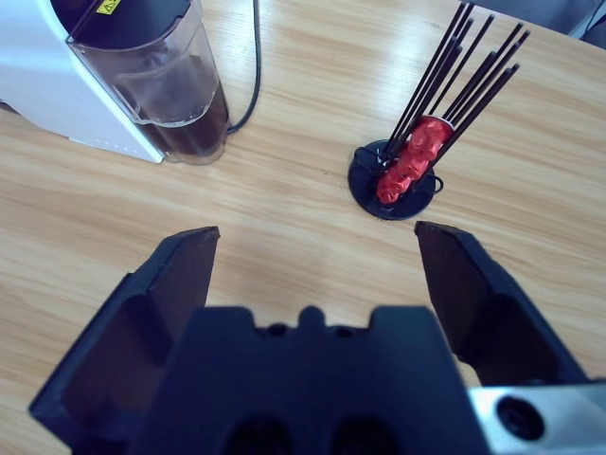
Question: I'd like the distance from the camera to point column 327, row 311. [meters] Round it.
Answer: About 0.32 m.

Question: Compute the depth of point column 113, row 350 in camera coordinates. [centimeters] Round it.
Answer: About 7 cm.

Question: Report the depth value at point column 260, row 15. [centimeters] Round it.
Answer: About 42 cm.

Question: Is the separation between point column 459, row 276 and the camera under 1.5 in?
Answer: No.

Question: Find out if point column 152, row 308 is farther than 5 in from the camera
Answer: No.

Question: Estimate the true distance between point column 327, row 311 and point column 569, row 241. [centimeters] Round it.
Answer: About 33 cm.

